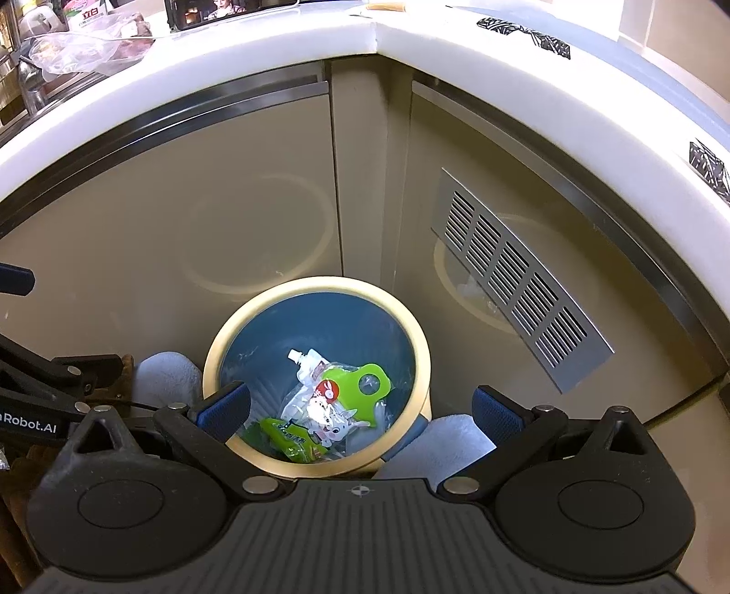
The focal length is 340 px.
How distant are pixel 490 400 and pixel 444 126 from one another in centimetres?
27.1

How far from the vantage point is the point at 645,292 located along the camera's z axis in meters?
0.170

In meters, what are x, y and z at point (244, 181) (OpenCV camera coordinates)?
(-0.137, -0.142, 0.350)

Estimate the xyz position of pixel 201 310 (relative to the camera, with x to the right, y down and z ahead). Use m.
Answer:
(-0.237, 0.005, 0.454)

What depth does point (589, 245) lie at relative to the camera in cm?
20.0

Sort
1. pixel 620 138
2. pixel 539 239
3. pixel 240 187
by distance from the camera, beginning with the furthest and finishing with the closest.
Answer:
1. pixel 240 187
2. pixel 539 239
3. pixel 620 138

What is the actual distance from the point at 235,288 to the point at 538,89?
43.3cm

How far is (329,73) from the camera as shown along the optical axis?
0.920 ft

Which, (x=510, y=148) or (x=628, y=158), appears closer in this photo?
(x=628, y=158)

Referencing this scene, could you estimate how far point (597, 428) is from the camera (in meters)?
0.070

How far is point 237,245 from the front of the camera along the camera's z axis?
16.16 inches

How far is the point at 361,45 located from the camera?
261mm

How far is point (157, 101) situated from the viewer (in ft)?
0.698

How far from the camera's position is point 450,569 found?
0.036 metres

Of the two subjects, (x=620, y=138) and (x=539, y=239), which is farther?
(x=539, y=239)

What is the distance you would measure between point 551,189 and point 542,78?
0.282ft

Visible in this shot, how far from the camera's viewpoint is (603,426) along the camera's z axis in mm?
71

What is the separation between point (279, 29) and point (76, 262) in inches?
12.70

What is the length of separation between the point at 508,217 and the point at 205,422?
271 mm

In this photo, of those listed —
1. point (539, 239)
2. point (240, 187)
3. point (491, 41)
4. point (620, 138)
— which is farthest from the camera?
point (240, 187)

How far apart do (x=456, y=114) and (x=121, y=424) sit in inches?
12.21

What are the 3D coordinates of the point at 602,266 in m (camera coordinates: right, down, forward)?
(0.167, -0.029, 0.196)

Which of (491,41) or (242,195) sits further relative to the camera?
(242,195)
